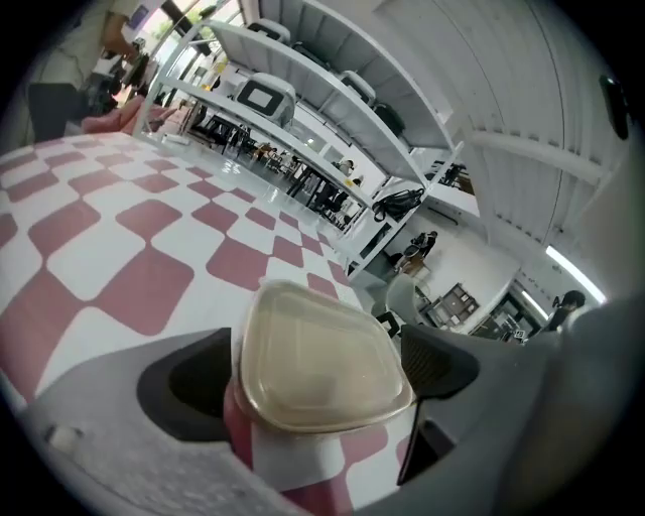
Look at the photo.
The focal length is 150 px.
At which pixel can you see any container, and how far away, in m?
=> (316, 353), 0.16 metres
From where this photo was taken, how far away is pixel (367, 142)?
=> Around 1.13 metres
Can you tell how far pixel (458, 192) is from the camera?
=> Around 3.40 metres
